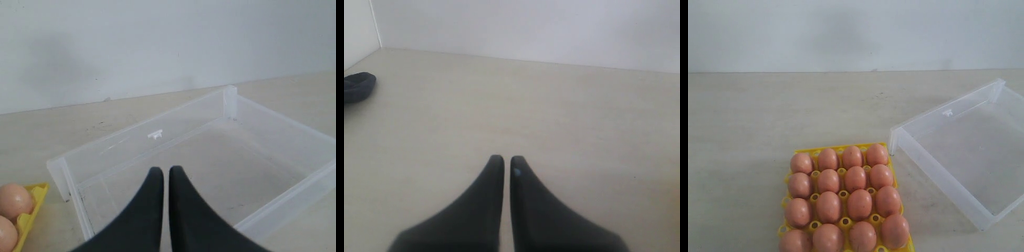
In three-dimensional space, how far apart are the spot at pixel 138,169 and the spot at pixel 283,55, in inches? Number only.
18.0

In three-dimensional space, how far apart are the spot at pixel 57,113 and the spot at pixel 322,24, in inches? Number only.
27.0

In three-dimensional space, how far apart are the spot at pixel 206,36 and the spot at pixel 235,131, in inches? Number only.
10.1

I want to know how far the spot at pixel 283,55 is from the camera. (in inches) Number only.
25.3

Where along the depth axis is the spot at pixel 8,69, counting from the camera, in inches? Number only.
26.8

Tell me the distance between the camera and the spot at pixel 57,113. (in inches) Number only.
27.2

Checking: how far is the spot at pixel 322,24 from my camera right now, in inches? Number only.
23.6

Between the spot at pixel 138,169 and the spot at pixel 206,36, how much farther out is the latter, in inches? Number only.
7.3

